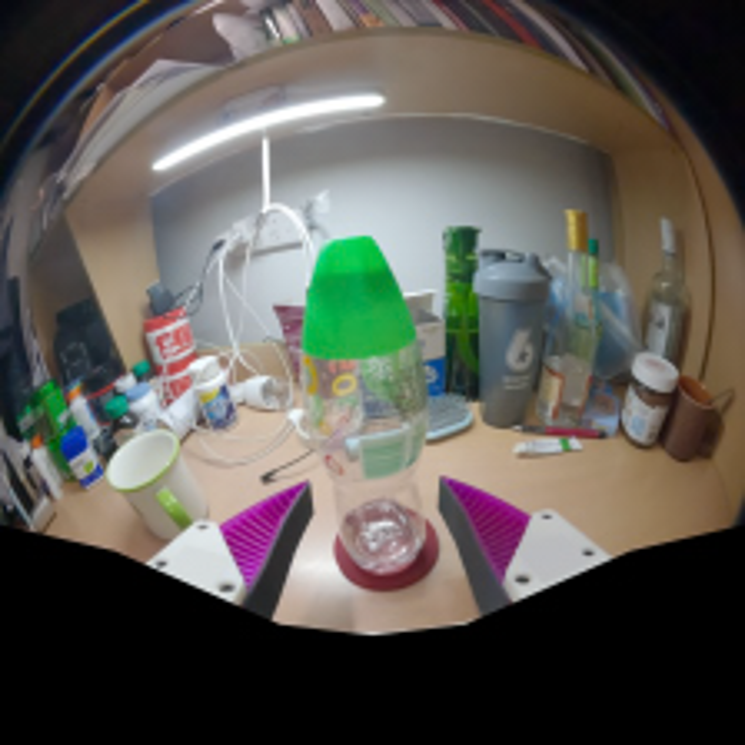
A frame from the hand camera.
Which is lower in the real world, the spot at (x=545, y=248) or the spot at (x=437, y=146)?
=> spot at (x=545, y=248)
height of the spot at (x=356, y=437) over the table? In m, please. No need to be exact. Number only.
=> 0.16
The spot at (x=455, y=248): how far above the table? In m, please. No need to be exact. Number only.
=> 0.22
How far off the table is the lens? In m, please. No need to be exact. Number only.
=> 0.23
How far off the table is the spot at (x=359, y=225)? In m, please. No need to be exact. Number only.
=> 0.27
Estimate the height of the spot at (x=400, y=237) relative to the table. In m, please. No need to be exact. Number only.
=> 0.24
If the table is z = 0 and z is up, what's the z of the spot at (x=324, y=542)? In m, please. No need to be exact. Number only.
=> 0.00
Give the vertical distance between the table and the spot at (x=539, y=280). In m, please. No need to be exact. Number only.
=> 0.19
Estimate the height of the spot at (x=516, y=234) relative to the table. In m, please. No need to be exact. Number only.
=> 0.25
